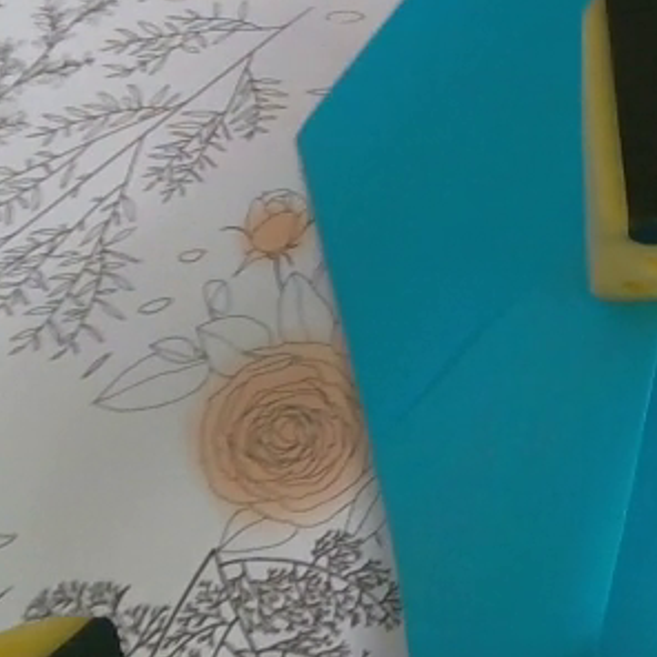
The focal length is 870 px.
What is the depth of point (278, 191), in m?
0.22
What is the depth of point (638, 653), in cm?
15.5
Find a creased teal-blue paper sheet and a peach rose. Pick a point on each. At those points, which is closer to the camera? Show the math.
Creased teal-blue paper sheet: at (520, 578), depth ~ 14.4 cm
Peach rose: at (285, 453), depth ~ 18.1 cm
Compare the depths: 14.4 < 18.1
Answer: creased teal-blue paper sheet
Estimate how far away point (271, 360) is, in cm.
19.3
